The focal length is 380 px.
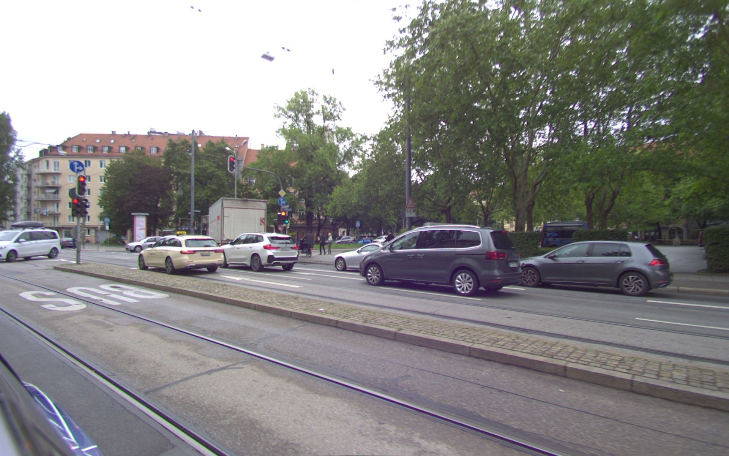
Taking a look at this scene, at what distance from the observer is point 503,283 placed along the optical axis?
878cm

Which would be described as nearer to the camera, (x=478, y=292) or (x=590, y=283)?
(x=478, y=292)

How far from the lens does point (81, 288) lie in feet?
34.7

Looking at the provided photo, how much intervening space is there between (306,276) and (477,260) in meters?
6.86

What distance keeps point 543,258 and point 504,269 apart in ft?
11.2

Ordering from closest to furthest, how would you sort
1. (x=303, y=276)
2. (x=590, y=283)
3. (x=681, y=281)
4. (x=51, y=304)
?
(x=51, y=304), (x=681, y=281), (x=590, y=283), (x=303, y=276)

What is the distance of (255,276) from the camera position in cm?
1419

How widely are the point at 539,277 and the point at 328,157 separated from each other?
48.2 metres

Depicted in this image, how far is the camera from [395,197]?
110 ft

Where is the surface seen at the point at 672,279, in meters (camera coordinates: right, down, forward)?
(7.78, 1.27, 9.40)

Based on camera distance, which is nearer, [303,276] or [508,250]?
[508,250]

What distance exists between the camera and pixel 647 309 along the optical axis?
7645 millimetres

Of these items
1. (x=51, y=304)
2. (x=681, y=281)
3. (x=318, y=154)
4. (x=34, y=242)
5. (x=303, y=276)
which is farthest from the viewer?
(x=318, y=154)

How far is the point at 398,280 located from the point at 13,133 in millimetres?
102697

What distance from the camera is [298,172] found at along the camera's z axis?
58.3m

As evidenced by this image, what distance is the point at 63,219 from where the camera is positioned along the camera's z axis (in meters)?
78.6

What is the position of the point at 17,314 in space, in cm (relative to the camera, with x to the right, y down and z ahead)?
(-645, 160, 717)

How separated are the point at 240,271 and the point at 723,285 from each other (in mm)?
16507

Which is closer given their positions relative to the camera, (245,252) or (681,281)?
(681,281)

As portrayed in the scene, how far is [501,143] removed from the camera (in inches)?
671

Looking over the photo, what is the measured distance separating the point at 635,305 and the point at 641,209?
2745 inches

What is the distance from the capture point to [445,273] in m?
9.57

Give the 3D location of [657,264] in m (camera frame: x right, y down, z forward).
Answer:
(7.55, 0.93, 9.58)
